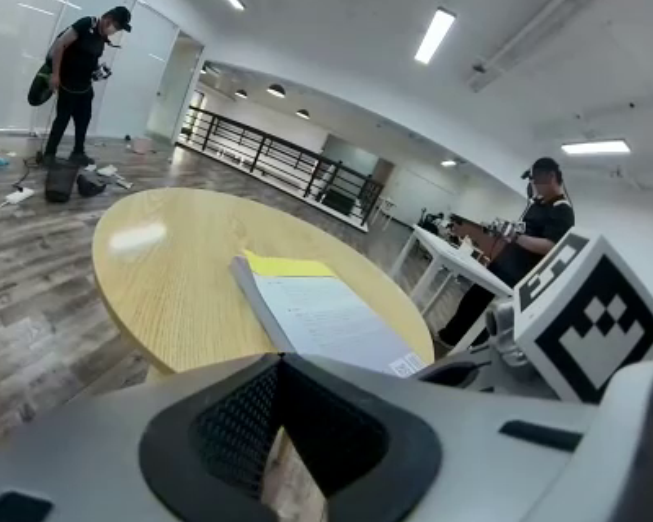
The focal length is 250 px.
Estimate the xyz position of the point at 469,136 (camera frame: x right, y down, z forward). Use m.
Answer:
(2.779, -2.270, 4.154)

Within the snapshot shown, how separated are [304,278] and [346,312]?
78 millimetres

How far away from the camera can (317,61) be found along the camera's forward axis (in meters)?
3.91

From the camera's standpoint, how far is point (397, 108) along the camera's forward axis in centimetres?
413.4

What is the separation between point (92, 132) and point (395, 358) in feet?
16.01

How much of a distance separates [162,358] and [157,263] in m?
0.13

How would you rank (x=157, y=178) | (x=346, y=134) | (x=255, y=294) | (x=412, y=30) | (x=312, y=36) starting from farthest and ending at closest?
1. (x=346, y=134)
2. (x=312, y=36)
3. (x=412, y=30)
4. (x=157, y=178)
5. (x=255, y=294)

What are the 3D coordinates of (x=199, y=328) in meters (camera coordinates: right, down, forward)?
(-0.111, 0.063, 0.201)

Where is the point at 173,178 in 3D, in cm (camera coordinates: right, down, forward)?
(-189.6, -103.4, 261.2)

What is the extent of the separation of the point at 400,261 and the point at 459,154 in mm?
3420

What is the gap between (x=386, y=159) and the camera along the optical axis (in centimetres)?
530.7

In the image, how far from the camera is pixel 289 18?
3539 millimetres

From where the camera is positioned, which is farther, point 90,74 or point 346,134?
point 346,134

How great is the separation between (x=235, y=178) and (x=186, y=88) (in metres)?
2.54

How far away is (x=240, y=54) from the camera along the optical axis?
3937mm

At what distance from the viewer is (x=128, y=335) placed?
15.8cm

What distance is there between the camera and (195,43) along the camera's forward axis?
3480mm

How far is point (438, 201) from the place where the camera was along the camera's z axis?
5529mm

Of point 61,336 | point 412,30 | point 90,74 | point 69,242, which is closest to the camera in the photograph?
point 61,336

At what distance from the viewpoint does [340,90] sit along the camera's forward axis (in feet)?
13.48

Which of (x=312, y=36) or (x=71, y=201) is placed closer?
(x=71, y=201)

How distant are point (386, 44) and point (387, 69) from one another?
485mm

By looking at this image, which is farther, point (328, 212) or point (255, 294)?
point (328, 212)
